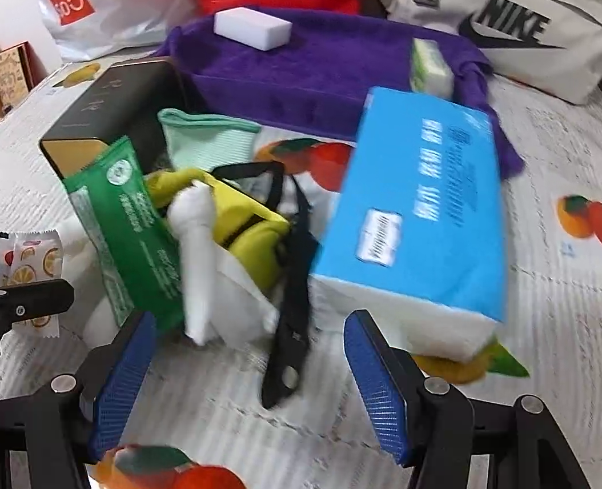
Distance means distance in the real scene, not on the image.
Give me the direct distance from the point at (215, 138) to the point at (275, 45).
21.5cm
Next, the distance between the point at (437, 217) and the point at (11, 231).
32.1cm
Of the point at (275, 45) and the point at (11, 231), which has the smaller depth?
The point at (11, 231)
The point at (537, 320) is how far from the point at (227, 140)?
23.4cm
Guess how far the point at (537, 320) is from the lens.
18.0cm
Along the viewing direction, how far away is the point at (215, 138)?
22.6cm
